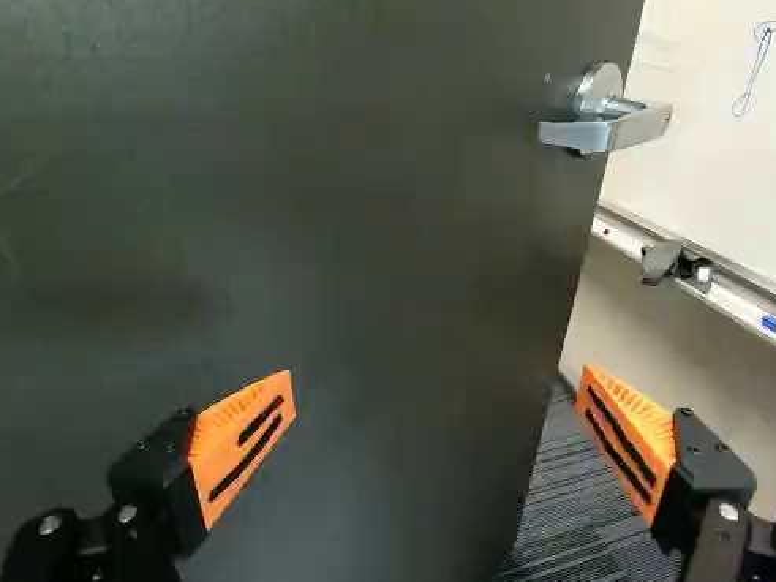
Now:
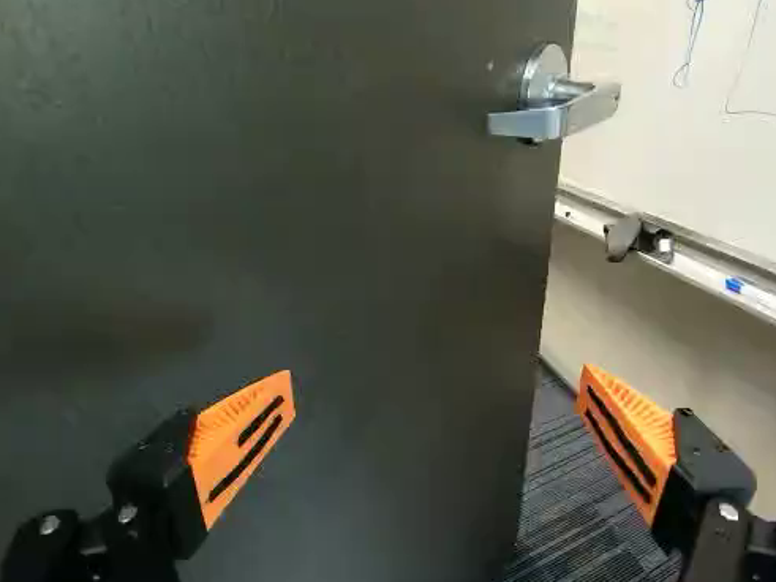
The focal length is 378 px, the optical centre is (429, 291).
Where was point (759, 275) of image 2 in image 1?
out of view
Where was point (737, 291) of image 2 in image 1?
[773, 329]
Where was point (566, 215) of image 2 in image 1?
[604, 233]
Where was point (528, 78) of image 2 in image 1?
[582, 93]
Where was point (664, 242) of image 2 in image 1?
[703, 271]
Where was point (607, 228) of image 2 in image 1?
[645, 250]
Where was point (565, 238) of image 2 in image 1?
[601, 255]
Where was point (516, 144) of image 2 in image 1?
[561, 155]
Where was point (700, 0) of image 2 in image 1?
[768, 32]
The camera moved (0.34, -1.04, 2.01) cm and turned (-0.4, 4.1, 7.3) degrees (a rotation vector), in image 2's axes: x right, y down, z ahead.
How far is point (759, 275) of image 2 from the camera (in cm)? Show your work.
Match in image 1: out of view, so can't triangulate
Estimated depth: about 60.2 cm
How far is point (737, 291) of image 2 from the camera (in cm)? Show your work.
Match in image 1: (773, 329)
Lens distortion: small
Corrected for the turn = (773, 329) rotated by (0.4, -4.1, -7.3) degrees = (728, 284)
Disparity in x = 728 - 737 = -9 px, too small to triangulate
Estimated depth: about 60.8 cm
